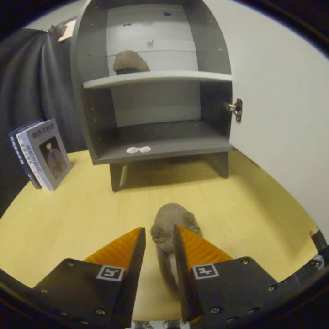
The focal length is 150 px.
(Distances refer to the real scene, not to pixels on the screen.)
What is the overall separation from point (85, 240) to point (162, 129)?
0.438 m

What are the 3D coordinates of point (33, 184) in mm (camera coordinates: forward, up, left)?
(392, -78, 481)

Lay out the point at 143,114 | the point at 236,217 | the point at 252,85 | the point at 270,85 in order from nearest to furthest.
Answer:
the point at 270,85, the point at 252,85, the point at 236,217, the point at 143,114

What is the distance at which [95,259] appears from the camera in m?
0.075

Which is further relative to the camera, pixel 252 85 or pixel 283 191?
pixel 283 191

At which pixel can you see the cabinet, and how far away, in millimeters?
(155, 114), 576 millimeters

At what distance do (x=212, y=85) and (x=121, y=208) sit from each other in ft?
1.609

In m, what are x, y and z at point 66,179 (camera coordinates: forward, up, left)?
(0.465, -0.059, 0.362)

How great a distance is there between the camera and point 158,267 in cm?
20.1

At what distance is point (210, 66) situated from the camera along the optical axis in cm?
36.4

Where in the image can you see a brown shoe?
(169, 229)

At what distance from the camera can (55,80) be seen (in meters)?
0.555

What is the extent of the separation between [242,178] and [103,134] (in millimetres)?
435

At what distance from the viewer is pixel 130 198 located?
37.5cm

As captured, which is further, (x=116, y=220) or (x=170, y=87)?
(x=170, y=87)

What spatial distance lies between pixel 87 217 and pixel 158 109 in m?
0.504

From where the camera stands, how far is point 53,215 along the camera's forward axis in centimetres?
30.6

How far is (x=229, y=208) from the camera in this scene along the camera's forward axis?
32.3 centimetres

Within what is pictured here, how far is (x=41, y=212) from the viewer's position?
30.7cm
